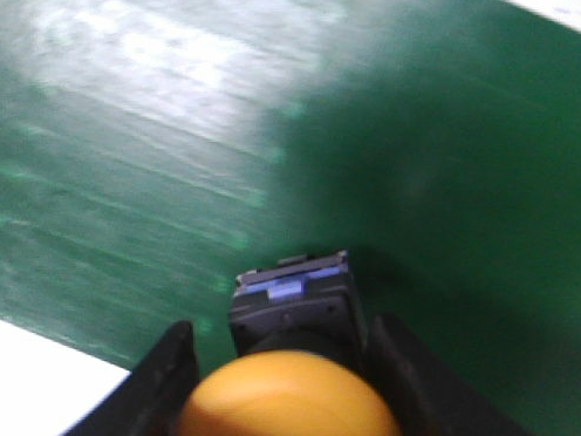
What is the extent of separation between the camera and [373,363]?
110 mm

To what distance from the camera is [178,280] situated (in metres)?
0.182

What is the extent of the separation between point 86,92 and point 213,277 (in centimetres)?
6.8

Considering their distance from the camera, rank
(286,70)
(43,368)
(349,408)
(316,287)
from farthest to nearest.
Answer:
(43,368) → (286,70) → (316,287) → (349,408)

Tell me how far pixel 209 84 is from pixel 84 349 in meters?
0.094

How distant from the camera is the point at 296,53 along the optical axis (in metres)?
0.168

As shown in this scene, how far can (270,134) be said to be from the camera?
0.567 ft

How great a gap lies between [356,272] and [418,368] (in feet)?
0.291

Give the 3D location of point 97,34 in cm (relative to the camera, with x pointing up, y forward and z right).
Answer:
(5.4, 16.8, -5.7)

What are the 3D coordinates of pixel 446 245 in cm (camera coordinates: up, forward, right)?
(-0.8, 17.8, 4.8)

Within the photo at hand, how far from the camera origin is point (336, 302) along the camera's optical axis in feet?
0.382

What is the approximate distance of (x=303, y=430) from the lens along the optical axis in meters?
0.085

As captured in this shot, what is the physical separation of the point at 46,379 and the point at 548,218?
22.2cm

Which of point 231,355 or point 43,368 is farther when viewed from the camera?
point 43,368

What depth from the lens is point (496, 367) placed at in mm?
185

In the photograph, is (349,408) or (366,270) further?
(366,270)

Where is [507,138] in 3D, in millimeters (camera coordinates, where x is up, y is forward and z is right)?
(23, 171, 64)

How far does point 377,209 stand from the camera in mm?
176

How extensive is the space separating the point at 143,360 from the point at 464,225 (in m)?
0.114

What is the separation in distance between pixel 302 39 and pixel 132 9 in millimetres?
50

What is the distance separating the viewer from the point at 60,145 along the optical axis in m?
0.175

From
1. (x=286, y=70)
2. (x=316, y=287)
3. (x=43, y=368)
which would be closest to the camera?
(x=316, y=287)
